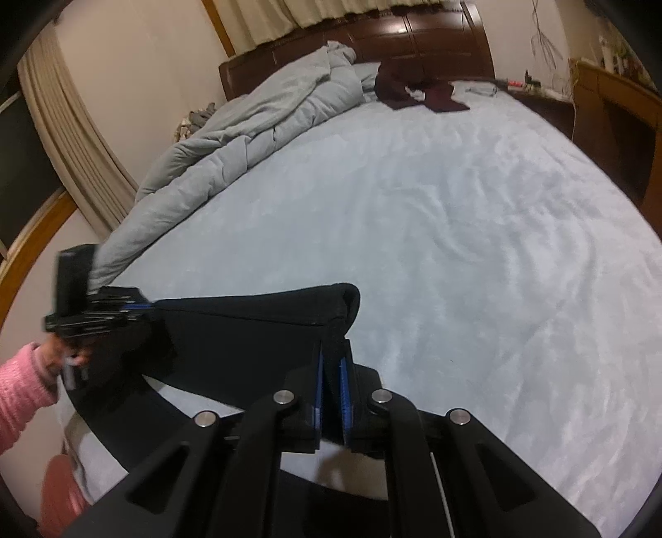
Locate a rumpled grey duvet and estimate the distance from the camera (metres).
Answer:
(257, 116), 0.803 metres

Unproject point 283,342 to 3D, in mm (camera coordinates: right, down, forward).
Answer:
(-31, 38, 155)

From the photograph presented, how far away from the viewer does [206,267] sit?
0.500 m

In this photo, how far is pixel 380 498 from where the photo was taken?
5.84 inches

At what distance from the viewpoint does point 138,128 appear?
116.0cm

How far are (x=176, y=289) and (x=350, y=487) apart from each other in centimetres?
50.2

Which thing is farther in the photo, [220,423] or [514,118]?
[514,118]

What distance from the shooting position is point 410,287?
282mm

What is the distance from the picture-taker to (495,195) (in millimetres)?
328

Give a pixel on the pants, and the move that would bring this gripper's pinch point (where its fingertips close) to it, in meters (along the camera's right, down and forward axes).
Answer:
(257, 326), offset (-0.051, -0.007, 0.034)

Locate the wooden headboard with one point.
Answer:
(413,37)

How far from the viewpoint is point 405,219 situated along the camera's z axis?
369mm

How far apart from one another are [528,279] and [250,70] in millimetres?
1994

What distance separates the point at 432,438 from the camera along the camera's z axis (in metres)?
0.061

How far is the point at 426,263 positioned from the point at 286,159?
25.82 inches

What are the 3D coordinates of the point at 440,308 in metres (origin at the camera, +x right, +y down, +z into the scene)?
(0.113, 0.027, 0.249)

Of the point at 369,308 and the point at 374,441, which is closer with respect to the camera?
the point at 374,441

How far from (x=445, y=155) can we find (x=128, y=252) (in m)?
0.957

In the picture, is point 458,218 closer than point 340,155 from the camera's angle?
Yes

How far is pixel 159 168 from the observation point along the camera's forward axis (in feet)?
2.789
